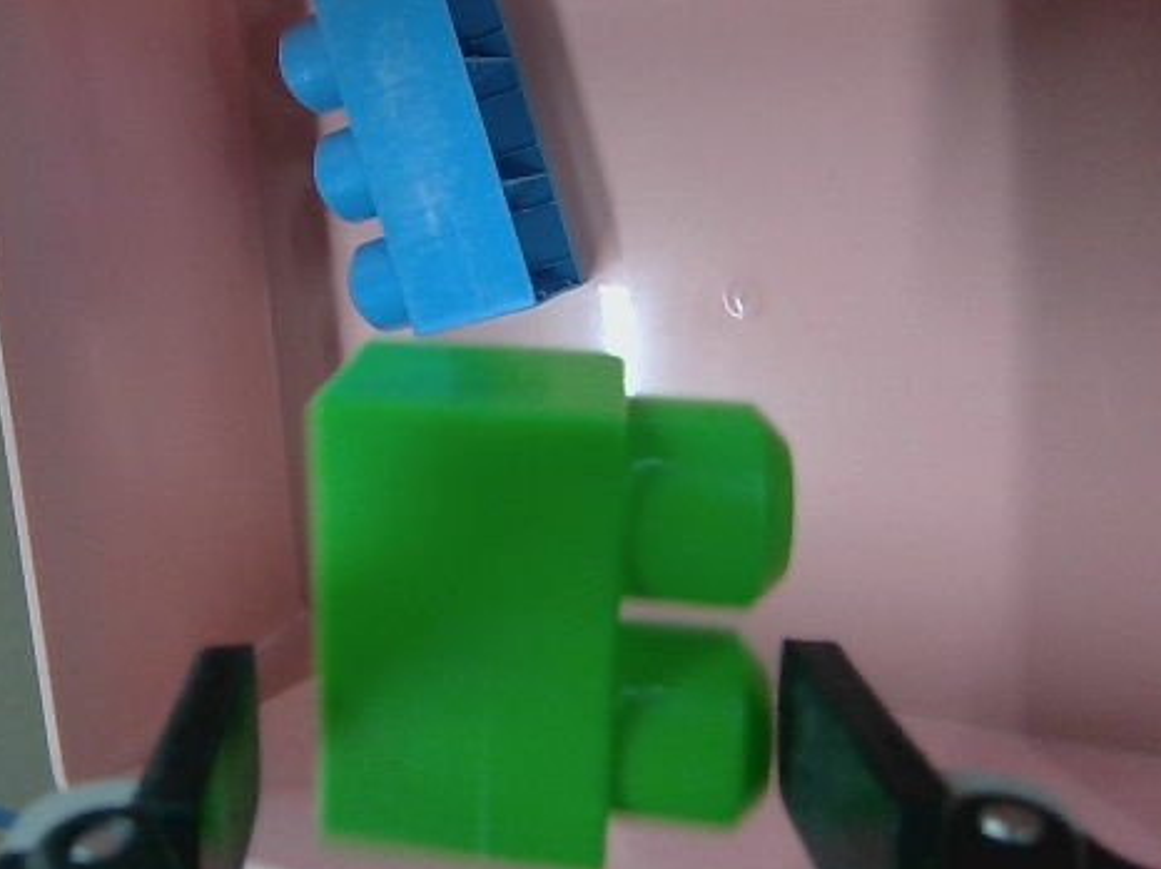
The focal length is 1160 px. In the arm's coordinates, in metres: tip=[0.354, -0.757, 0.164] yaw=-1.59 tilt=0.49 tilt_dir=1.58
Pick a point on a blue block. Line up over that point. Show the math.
Blue block: pixel (404, 46)
Where the gripper would land: (513, 693)
Gap right in the picture ~ -0.083 m
Gap up in the picture ~ 0.099 m
Picture right, in the arm's axes = (cos(yaw), sin(yaw)) = (cos(-1.59), sin(-1.59)) = (-0.019, -1.000)
Picture up, in the arm's axes = (-sin(yaw), cos(yaw)) = (1.000, -0.019)
Move = gap right * picture right + gap up * picture up = -0.083 * (-0.019, -1.000) + 0.099 * (1.000, -0.019) = (0.101, 0.081) m
New position = tip + move = (0.354, -0.757) + (0.101, 0.081) = (0.455, -0.676) m
Length of the move = sqrt(0.101**2 + 0.081**2) = 0.129 m
Already lined up (within 0.02 m)? 0.129 >= 0.02, so no
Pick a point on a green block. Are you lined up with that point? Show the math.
Green block: pixel (487, 476)
Where the gripper would land: (513, 693)
Gap right in the picture ~ 0.002 m
Gap up in the picture ~ 0.035 m
Picture right, in the arm's axes = (cos(yaw), sin(yaw)) = (cos(-1.59), sin(-1.59)) = (-0.019, -1.000)
Picture up, in the arm's axes = (-sin(yaw), cos(yaw)) = (1.000, -0.019)
Move = gap right * picture right + gap up * picture up = 0.002 * (-0.019, -1.000) + 0.035 * (1.000, -0.019) = (0.035, -0.003) m
New position = tip + move = (0.354, -0.757) + (0.035, -0.003) = (0.389, -0.760) m
Length of the move = sqrt(0.035**2 + (-0.003)**2) = 0.035 m
Lined up (within 0.02 m)? 0.035 >= 0.02, so no
